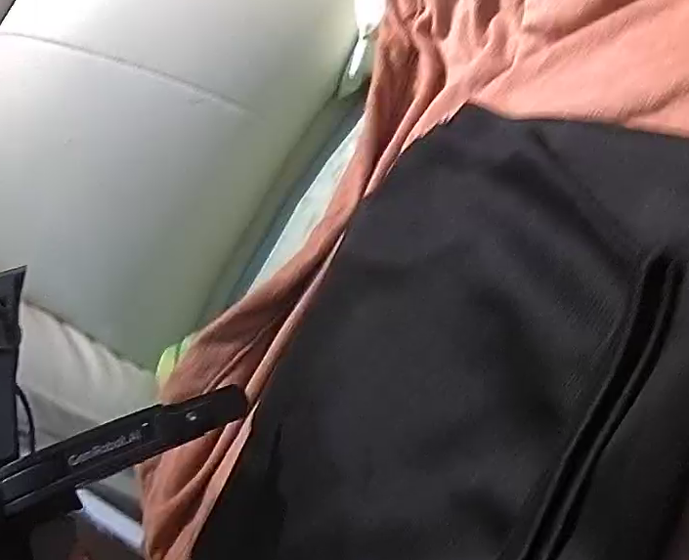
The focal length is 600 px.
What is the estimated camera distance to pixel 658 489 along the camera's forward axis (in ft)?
0.43

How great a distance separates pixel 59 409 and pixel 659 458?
2.340 ft

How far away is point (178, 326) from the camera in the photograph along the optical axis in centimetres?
73.2

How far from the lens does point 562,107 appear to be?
0.28 meters

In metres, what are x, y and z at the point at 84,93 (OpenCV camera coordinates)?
(-0.315, -0.231, 0.658)

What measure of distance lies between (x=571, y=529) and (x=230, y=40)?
0.66 metres

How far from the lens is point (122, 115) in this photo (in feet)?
2.18

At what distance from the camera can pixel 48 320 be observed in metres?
0.67

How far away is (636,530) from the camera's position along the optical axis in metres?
0.13

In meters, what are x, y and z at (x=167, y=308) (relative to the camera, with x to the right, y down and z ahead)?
(-0.214, 0.025, 0.718)

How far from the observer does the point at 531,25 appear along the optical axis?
0.32 m

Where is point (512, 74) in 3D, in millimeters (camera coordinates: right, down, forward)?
(85, -116, 317)

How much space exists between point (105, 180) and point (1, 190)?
0.459 feet

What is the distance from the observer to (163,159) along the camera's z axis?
675 millimetres

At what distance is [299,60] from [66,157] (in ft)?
0.94

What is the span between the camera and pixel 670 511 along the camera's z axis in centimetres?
12.9

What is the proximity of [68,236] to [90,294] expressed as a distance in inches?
2.86
